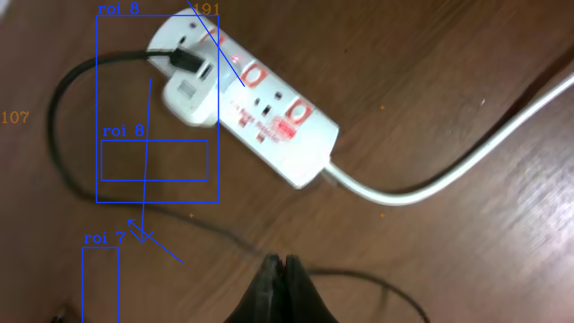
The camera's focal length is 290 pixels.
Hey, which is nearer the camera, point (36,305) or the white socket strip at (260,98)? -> the white socket strip at (260,98)
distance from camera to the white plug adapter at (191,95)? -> roughly 10 inches
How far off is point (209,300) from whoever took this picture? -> roughly 12 inches
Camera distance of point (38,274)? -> roughly 14 inches
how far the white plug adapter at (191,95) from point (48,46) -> roughly 10 inches
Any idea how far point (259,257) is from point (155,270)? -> roughly 5 inches
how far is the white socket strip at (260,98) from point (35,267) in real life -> roughly 14 inches
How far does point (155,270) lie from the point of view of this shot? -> roughly 13 inches
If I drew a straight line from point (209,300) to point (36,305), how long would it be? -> roughly 9 inches
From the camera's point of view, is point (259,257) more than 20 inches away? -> no
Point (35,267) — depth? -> roughly 14 inches
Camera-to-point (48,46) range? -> roughly 14 inches
